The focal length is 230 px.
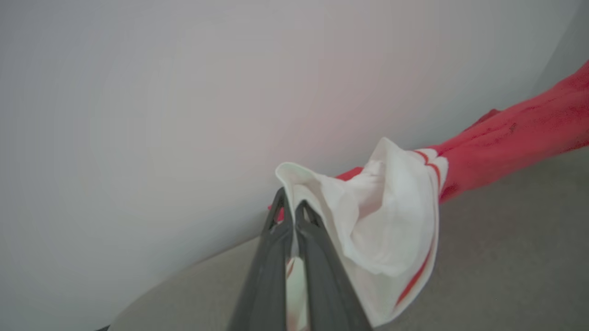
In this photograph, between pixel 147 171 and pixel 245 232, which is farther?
pixel 245 232

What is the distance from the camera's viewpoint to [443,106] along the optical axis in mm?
400

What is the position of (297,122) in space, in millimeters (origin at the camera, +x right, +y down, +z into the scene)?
(8, -53, 353)

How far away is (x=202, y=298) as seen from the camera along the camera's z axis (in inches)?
11.54

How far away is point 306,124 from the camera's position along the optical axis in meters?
0.36

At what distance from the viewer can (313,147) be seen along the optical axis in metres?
0.39

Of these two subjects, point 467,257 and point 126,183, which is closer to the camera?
point 467,257

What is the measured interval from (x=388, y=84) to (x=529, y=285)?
12.15 inches

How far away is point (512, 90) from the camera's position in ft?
1.36

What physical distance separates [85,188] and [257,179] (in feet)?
0.86

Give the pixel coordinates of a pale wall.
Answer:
[184,92]

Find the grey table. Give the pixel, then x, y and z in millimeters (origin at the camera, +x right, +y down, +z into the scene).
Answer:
(506, 257), at (248, 117, 246)

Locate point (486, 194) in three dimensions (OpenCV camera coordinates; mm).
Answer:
(282, 55, 316)

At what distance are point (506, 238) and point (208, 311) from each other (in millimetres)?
380

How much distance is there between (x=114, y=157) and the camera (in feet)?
1.05

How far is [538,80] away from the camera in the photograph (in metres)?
0.42

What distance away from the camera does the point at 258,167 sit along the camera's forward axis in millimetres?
385

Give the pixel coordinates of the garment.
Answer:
(391, 220)

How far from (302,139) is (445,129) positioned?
290 mm

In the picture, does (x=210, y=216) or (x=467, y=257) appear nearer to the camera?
(x=467, y=257)
